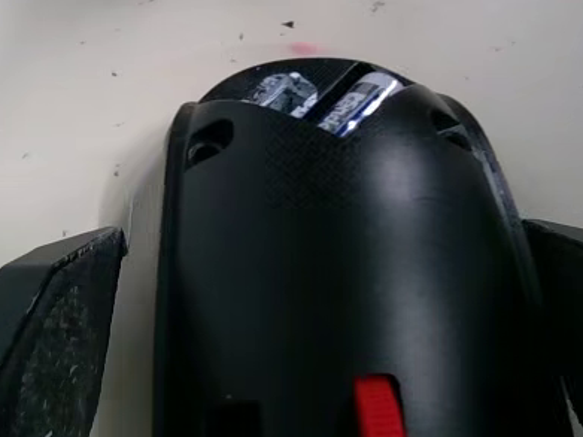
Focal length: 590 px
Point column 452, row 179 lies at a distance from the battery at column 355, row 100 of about 2.4 centimeters.
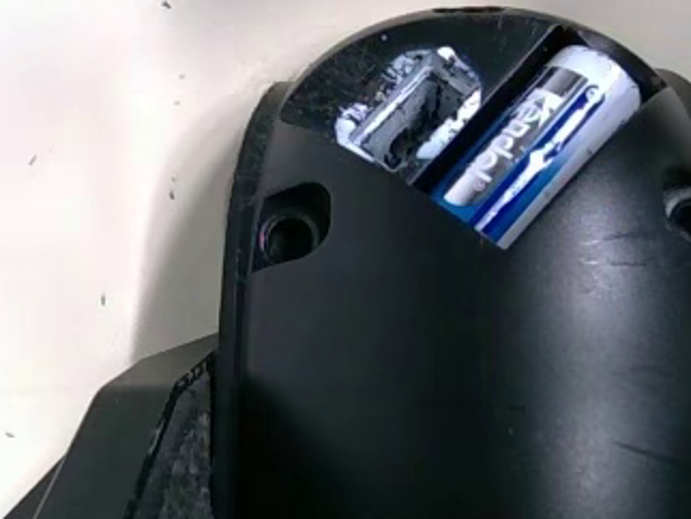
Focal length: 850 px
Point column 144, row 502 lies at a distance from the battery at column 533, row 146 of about 5.1 centimeters.
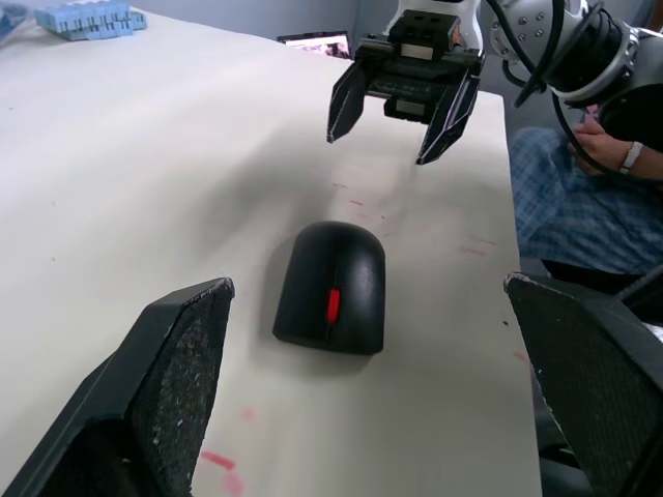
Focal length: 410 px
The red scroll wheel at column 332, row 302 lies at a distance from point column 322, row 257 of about 3.3 centimeters.
